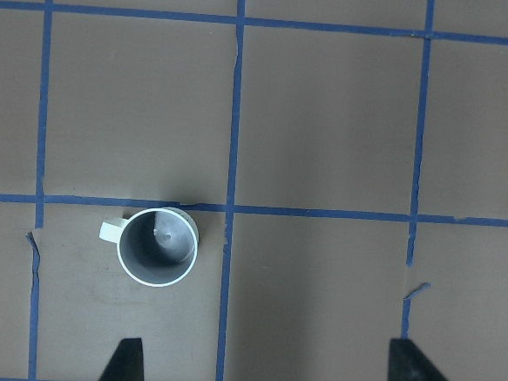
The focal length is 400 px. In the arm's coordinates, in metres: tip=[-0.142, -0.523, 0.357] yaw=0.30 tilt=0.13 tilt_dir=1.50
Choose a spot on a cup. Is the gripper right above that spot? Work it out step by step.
Cup: at (159, 248)
Going straight down, the gripper lands at: (230, 251)
Offset right in the image ≈ -0.092 m
Offset up in the image ≈ 0.007 m
Image right, in the arm's axes = (cos(yaw), sin(yaw)) = (cos(0.30), sin(0.30)) = (0.955, 0.296)
Image up, in the arm's axes = (-sin(yaw), cos(yaw)) = (-0.296, 0.955)
Move = offset right × image right + offset up × image up = -0.092 × (0.955, 0.296) + 0.007 × (-0.296, 0.955) = (-0.090, -0.021) m
Target = tip + move = (-0.142, -0.523) + (-0.090, -0.021) = (-0.232, -0.544) m
Distance to move = √((-0.090)² + (-0.021)²) = 0.092 m
Lined up (within 0.02 m)? 0.092 ≥ 0.02, so no
